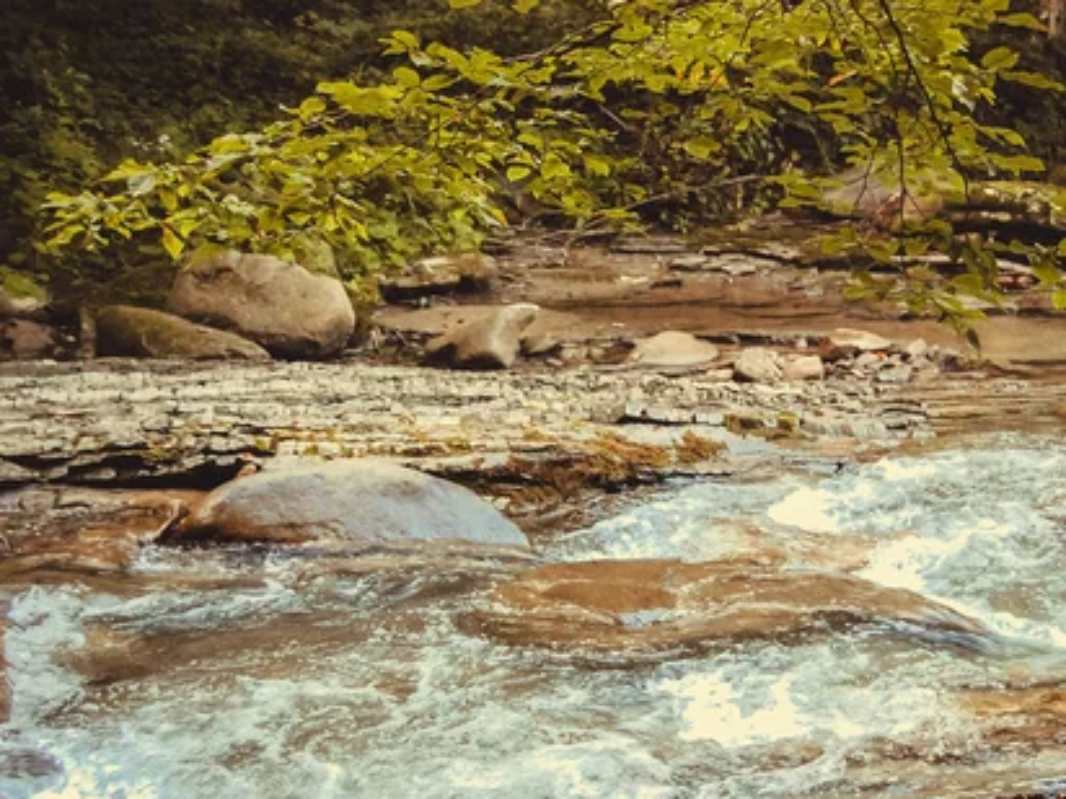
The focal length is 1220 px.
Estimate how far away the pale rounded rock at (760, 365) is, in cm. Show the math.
Edges: (732, 366), (781, 366)
Actual size: about 40.9 cm
Size in the image = 781 - 732 = 49 px
Distance from the camera = focal length * actual size / size in the image = 1220 * 40.9 / 49 = 1018.3 cm
